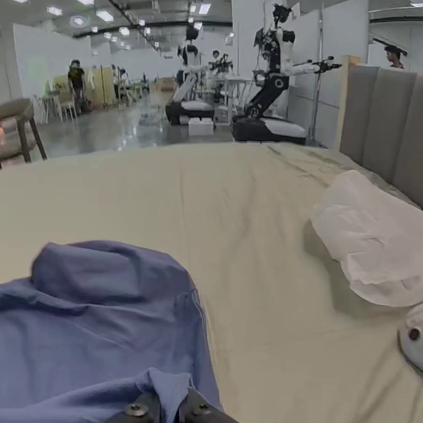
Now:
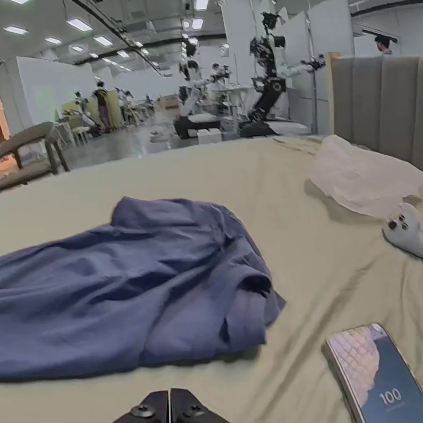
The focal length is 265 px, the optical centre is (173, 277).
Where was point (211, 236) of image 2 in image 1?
[158, 327]
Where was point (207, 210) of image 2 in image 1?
[161, 276]
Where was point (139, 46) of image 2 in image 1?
[142, 25]
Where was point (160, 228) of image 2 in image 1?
[89, 302]
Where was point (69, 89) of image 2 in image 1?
[65, 61]
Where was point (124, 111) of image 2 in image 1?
[118, 89]
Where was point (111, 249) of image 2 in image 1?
[25, 325]
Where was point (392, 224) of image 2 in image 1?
[415, 333]
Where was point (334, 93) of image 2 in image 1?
[348, 104]
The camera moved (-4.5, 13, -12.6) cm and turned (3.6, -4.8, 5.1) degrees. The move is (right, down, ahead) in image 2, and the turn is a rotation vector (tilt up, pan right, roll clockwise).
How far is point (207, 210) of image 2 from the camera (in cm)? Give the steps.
Same point in image 1: (161, 276)
Lens distortion: small
Without the rotation = (161, 276) rotated by (-3.6, 4.8, -5.1) degrees = (184, 293)
Disparity in y = 293 - 210 = 83 px
Pixels from centre = 293 - 277 = 16 px
Depth = (focal length * move down - pixels from centre * move ahead) / disparity = (265 * 13 - 16 * (-12.6)) / 83 = (3445 - (-201.6)) / 83 = 3646.6 / 83 = 43.9 cm
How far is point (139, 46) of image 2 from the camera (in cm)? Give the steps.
Same point in image 1: (142, 25)
Lens distortion: too large to triangulate
Depth by eye ~ 549.9 cm
